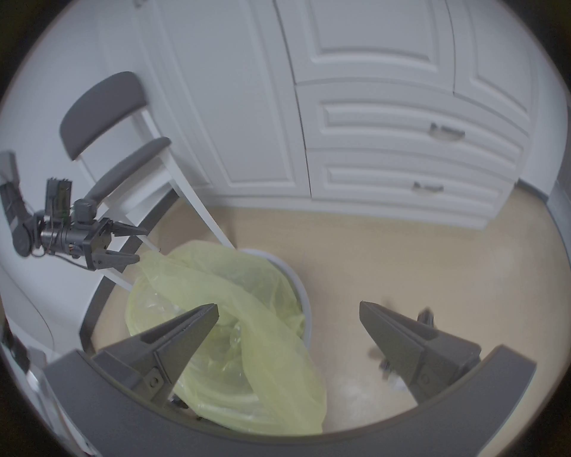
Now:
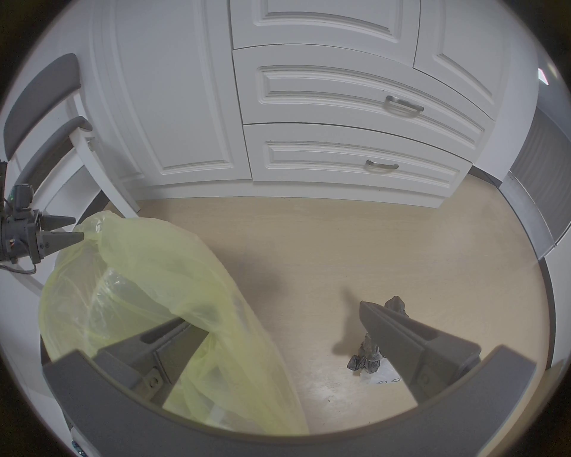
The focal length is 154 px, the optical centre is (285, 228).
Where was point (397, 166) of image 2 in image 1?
[442, 188]
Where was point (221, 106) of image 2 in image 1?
[287, 135]
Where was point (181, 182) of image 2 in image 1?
[246, 195]
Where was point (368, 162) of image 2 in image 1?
[415, 184]
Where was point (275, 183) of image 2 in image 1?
[330, 200]
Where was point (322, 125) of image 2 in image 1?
[375, 152]
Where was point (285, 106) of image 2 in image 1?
[342, 136]
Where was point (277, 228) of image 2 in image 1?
[330, 241]
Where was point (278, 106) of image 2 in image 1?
[336, 135]
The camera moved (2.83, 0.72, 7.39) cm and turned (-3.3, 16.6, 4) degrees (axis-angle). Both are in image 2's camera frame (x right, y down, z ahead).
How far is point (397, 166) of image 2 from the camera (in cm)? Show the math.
Same point in image 1: (442, 188)
Lens distortion: too large to triangulate
Estimated depth: about 38.4 cm
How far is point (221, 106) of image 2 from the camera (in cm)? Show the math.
Same point in image 1: (287, 135)
Lens distortion: too large to triangulate
Estimated depth: about 29.9 cm
